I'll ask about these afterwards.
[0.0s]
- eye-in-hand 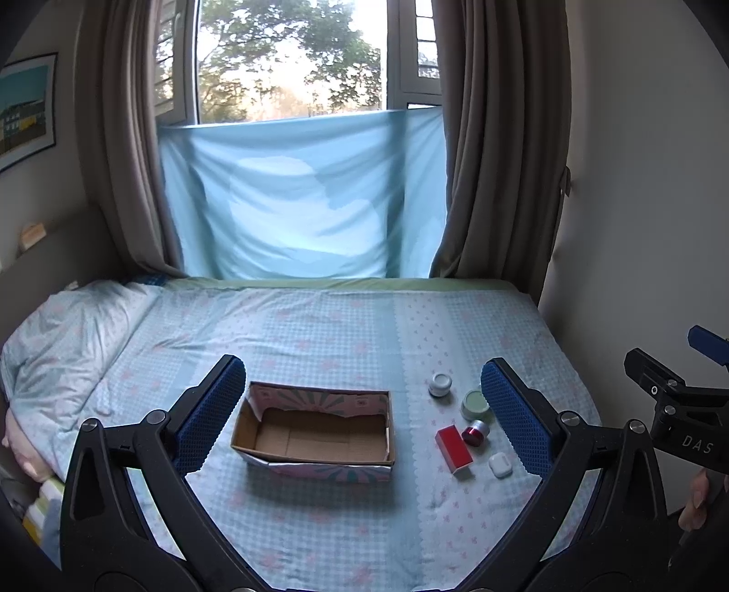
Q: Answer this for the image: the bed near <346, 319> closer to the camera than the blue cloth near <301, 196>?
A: yes
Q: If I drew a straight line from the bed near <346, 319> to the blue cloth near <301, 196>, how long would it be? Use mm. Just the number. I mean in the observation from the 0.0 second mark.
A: 574
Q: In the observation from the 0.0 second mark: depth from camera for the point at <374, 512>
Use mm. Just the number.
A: 401
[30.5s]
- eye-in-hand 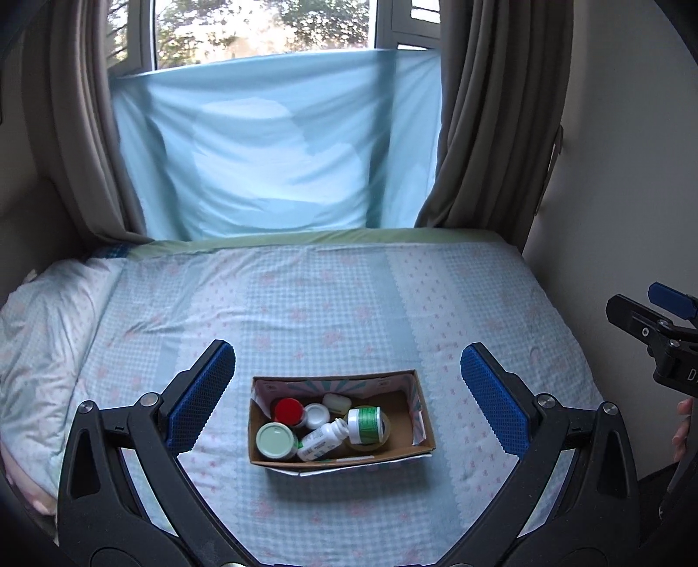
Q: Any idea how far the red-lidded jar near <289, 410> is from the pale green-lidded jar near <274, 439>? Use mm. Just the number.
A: 64
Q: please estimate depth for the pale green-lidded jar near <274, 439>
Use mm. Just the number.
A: 381
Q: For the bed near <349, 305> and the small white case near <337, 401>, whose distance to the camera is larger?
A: bed
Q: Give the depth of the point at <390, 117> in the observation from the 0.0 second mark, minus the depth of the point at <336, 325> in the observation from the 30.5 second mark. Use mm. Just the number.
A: 299
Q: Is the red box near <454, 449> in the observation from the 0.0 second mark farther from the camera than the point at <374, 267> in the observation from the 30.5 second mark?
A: no
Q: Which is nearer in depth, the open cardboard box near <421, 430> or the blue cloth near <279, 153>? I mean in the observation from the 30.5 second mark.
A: open cardboard box
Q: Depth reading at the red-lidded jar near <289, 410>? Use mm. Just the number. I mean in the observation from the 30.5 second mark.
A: 424
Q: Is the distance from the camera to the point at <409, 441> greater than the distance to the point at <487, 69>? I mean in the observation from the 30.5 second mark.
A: no
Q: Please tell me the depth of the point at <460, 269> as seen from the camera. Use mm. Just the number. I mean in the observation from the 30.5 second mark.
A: 807
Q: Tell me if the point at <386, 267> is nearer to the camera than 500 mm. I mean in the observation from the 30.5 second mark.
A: no
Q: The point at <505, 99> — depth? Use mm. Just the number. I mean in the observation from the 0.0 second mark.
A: 701
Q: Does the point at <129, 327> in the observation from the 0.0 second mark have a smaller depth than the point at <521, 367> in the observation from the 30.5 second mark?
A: no
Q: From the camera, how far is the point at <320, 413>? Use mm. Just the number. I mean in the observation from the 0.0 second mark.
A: 602
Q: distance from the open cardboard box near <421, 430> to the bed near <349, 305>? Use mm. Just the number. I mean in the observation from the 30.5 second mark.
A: 376
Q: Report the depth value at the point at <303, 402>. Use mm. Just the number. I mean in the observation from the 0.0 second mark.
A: 586
